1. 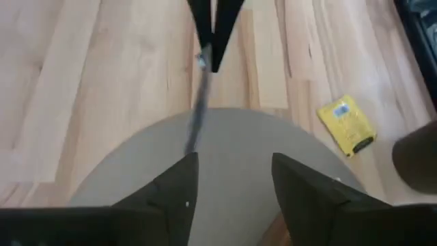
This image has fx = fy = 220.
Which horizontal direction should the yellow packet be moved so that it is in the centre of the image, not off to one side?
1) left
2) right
1
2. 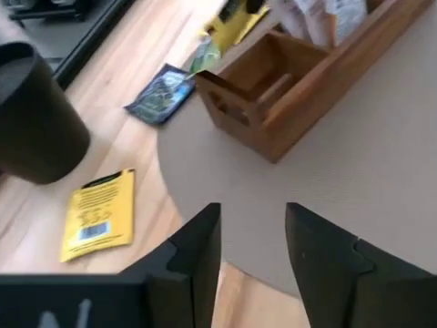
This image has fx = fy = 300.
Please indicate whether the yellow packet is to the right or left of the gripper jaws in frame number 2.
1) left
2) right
1
